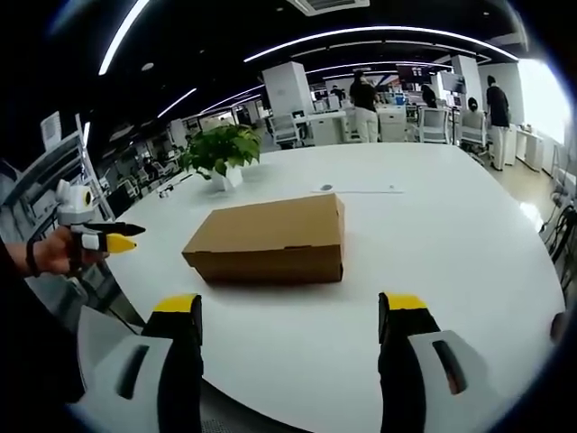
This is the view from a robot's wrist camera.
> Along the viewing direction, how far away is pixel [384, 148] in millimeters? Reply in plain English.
It's about 843 mm away.
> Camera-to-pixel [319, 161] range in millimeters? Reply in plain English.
Looks like 859 mm.
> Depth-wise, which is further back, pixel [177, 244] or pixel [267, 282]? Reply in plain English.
I'd go with pixel [177, 244].
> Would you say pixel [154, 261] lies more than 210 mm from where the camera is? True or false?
True.
